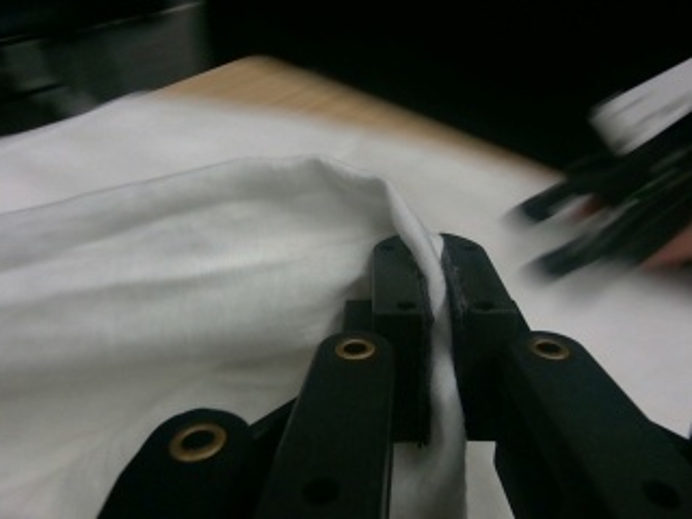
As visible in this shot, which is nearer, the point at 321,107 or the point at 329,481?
the point at 329,481

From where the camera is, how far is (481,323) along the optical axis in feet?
0.256

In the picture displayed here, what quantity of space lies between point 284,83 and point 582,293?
425 mm

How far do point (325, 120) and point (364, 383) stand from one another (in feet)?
1.599

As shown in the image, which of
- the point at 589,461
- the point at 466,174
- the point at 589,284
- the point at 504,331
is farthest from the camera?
the point at 466,174

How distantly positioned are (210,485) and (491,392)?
49mm

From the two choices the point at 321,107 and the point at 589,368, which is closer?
the point at 589,368

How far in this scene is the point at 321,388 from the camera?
0.216 ft

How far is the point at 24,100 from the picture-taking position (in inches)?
63.08

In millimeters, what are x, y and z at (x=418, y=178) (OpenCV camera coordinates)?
(70, -78, 449)

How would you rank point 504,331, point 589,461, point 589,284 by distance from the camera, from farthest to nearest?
point 589,284 → point 504,331 → point 589,461

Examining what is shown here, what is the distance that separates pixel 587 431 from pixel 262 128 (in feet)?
1.578

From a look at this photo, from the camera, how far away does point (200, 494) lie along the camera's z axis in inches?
1.99

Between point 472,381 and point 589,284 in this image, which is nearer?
point 472,381

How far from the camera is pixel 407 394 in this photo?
0.082 m

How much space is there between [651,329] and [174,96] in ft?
1.695

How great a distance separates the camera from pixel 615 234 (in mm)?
303

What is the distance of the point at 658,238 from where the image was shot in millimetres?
305

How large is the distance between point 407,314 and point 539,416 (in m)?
0.027

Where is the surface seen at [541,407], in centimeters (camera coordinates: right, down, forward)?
(2.6, 1.9, 5.9)

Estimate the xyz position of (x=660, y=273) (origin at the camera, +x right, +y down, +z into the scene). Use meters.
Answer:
(0.252, 0.011, 0.356)

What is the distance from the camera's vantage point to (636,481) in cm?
4.7

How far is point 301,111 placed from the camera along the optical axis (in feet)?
1.743
